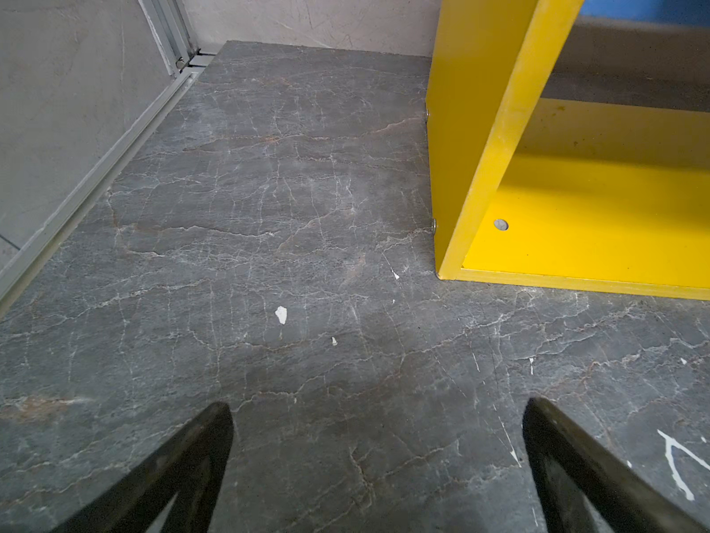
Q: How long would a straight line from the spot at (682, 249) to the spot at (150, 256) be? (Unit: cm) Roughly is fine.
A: 35
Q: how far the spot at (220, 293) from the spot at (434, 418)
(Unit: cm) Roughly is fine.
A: 13
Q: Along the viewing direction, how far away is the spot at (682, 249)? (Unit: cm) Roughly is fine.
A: 18
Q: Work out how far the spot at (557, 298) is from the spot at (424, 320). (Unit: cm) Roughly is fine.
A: 9
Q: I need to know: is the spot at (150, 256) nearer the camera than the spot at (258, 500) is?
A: No
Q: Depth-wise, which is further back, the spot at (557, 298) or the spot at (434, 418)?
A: spot at (557, 298)
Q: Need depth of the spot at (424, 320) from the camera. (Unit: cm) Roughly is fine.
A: 17
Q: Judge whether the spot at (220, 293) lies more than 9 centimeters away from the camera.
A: Yes
